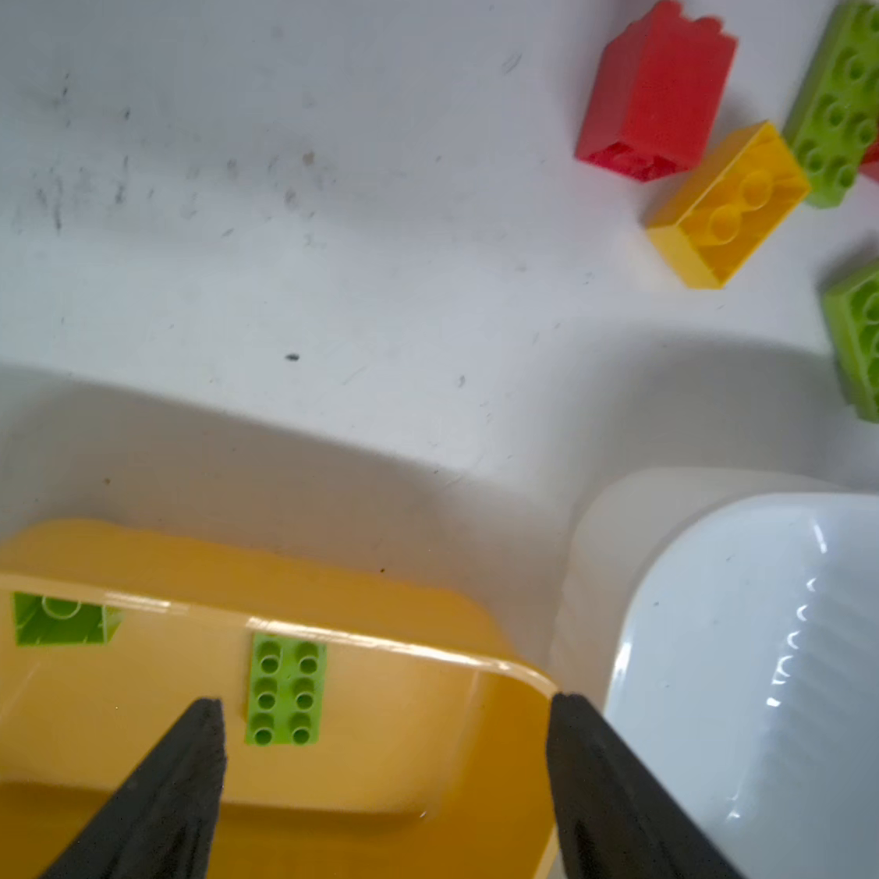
Figure out the three-component gripper-frame offset to the red lego at pixel column 664, row 69.
0.091 m right, then 0.109 m up, then 0.139 m forward
